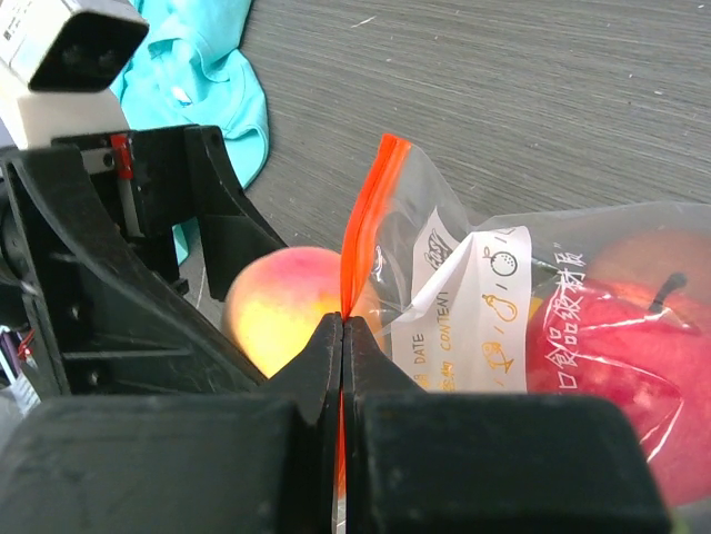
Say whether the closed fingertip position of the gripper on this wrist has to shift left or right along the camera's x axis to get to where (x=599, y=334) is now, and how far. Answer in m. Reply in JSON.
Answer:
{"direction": "right", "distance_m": 0.122}

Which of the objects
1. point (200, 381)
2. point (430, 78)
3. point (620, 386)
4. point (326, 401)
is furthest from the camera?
point (430, 78)

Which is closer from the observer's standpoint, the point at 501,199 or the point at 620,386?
the point at 620,386

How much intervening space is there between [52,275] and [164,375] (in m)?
0.054

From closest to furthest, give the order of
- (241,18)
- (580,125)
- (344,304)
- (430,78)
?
(344,304), (580,125), (430,78), (241,18)

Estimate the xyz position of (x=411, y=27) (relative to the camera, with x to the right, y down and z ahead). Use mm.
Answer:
(54, -213, 377)

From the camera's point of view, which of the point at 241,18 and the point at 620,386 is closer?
the point at 620,386

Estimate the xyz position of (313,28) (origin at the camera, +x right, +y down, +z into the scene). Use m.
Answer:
(-0.036, -0.243, 0.433)

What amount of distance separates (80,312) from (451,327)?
0.139 metres

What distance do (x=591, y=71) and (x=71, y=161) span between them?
31.3 cm

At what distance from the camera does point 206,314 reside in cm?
37.7

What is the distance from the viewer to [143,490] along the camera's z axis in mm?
30

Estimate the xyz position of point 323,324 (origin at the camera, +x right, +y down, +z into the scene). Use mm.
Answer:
(-8, 16, 133)

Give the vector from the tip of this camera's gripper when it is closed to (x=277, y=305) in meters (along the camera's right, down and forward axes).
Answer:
(-0.026, -0.005, 0.020)

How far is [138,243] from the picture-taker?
0.712 feet

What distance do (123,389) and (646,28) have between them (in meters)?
0.372

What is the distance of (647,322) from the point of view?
21.2cm

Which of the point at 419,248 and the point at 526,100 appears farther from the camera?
the point at 526,100

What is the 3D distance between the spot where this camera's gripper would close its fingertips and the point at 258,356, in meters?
0.039

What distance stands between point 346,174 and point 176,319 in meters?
0.229

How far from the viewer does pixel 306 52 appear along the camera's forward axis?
0.427m

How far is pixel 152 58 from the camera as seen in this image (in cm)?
50.4

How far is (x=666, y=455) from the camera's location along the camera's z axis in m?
0.192

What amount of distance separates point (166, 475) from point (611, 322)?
0.229 m

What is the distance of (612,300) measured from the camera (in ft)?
0.723

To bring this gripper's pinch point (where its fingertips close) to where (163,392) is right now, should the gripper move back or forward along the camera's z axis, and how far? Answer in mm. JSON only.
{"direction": "forward", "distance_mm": 23}

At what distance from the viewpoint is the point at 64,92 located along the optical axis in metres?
0.179
